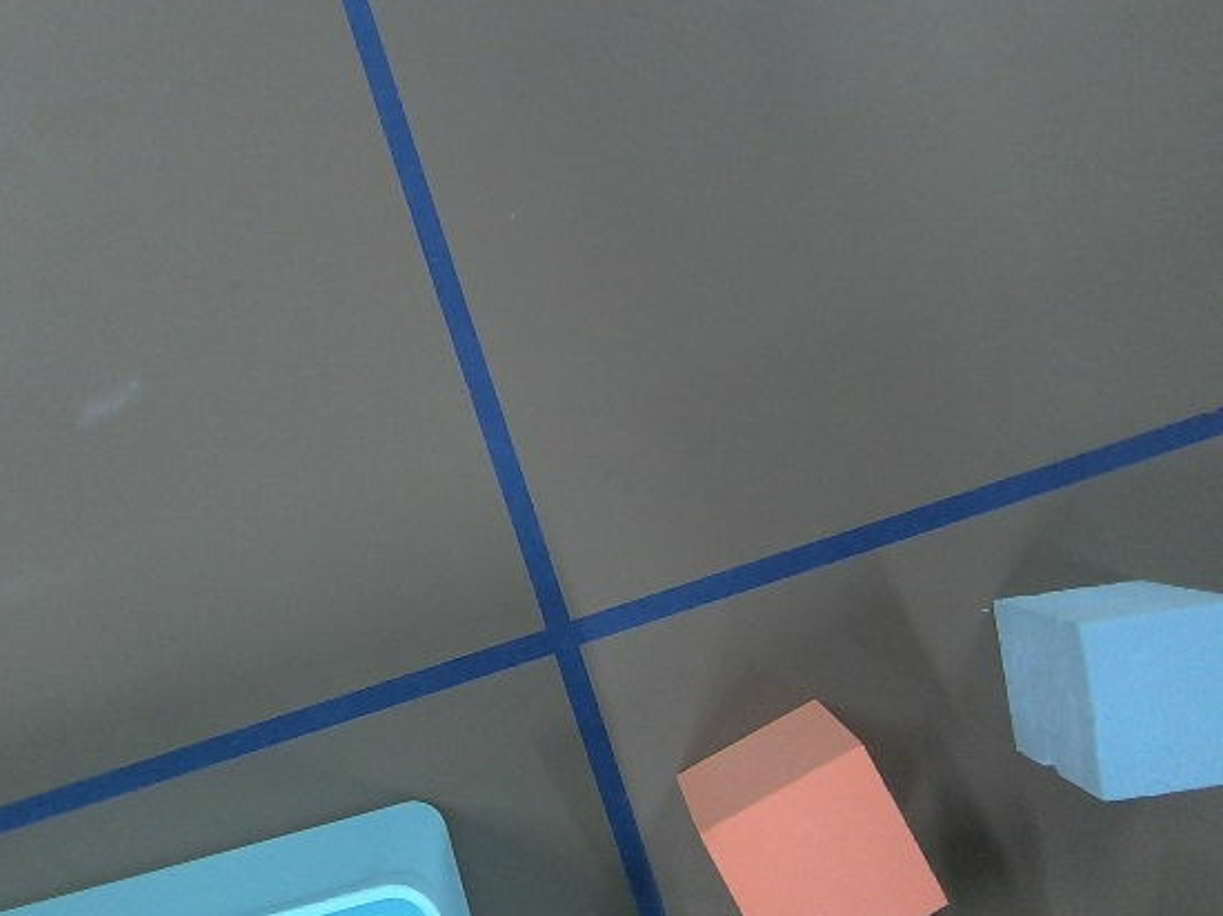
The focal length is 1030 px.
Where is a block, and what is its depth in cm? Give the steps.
Position in the image: (801, 823)
Edge pixels: (727, 886), (891, 797)
Size in pixels = sqrt((891 - 727)^2 + (886 - 797)^2) = 187 px
Physical size: about 6.1 cm
Depth = focal length * physical size / size in pixels = 1030 * 6.1 / 187 = 33.6 cm
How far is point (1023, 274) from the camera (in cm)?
40.0
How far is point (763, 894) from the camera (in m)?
0.333
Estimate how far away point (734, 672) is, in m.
0.398
